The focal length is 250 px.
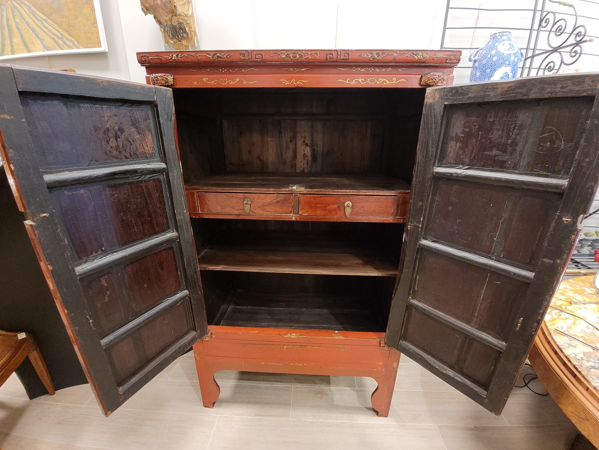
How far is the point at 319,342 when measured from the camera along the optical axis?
121cm

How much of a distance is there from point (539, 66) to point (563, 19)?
0.20 m

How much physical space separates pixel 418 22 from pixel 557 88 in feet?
3.42

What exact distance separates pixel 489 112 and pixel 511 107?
0.17ft

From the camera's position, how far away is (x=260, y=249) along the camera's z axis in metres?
1.42

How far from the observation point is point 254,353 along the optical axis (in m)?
1.26

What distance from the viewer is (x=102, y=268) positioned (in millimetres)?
780

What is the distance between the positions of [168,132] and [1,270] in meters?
1.17

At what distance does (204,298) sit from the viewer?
131 centimetres

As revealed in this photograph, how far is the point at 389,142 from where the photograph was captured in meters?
1.45

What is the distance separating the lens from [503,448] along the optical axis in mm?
1186

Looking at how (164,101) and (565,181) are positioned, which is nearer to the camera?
(565,181)

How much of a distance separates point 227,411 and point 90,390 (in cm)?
91

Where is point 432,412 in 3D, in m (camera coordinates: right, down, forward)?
(0.73, 1.03, 1.35)

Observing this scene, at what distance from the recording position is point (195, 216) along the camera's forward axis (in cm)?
110

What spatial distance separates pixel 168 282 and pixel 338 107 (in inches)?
49.7

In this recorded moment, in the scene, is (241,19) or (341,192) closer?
(341,192)

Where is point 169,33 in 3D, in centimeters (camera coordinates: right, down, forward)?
(-65, -96, 123)

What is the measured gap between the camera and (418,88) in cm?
99

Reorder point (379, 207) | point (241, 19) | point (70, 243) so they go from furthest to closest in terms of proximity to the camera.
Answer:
1. point (241, 19)
2. point (379, 207)
3. point (70, 243)

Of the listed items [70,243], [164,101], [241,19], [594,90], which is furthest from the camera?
[241,19]

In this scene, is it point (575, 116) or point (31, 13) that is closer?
point (575, 116)

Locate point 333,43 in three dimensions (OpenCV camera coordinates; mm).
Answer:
(187, -1002, 1356)
